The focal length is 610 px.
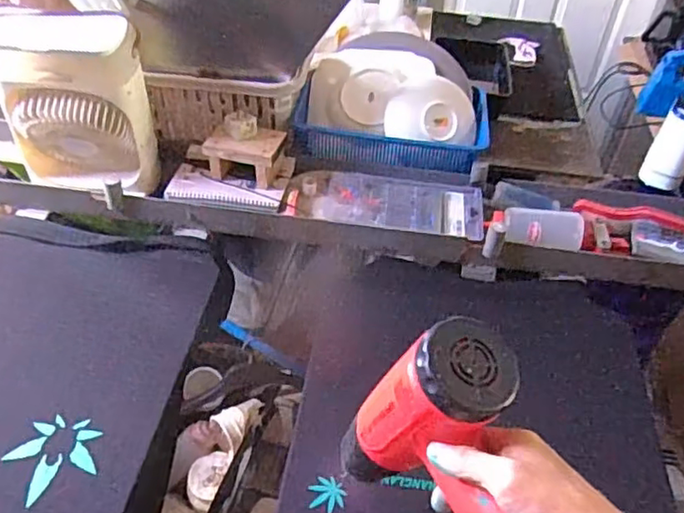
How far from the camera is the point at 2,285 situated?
2.719 feet

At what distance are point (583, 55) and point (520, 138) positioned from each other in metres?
1.489

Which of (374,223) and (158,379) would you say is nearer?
(158,379)

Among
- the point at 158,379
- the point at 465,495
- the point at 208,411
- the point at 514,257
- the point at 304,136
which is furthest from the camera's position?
the point at 208,411

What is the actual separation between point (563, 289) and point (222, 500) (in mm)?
687

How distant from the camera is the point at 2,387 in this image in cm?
70.8

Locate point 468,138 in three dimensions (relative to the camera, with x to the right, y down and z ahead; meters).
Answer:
(0.212, -0.197, 1.029)

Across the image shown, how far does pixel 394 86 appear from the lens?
1.023 m

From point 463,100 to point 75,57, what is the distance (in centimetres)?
58.9

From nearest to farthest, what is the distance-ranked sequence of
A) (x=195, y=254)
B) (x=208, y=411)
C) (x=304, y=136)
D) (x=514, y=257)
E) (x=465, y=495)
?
(x=465, y=495) → (x=195, y=254) → (x=514, y=257) → (x=304, y=136) → (x=208, y=411)

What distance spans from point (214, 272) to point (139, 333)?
0.148 meters

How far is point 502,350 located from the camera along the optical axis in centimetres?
92.5

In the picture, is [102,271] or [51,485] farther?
[102,271]

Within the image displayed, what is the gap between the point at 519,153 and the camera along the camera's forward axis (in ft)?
3.514

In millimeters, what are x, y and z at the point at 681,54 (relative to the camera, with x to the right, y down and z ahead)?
(649, -386, 1173)

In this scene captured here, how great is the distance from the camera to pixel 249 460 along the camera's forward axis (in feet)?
3.718

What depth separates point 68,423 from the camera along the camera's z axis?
678 millimetres

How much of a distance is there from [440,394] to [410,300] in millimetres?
549

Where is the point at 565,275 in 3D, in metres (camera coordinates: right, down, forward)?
(0.336, 0.029, 0.917)

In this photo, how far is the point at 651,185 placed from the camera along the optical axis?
40.16 inches

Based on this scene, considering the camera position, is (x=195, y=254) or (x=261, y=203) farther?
(x=261, y=203)

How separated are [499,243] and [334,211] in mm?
247

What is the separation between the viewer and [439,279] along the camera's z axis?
930 millimetres
